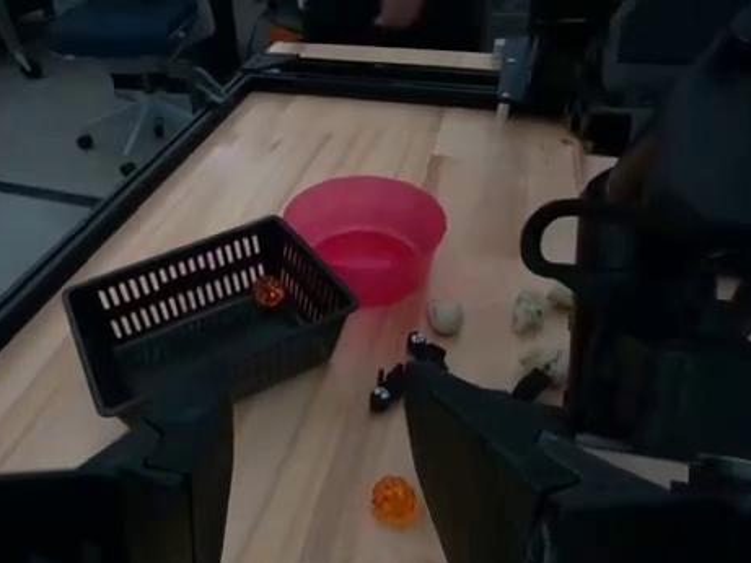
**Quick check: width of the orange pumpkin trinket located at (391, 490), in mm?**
22 mm

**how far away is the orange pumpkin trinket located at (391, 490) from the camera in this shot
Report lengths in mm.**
275 mm

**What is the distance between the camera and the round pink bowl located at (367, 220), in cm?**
43.5 cm

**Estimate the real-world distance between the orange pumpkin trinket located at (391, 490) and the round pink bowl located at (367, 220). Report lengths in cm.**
23.0 cm

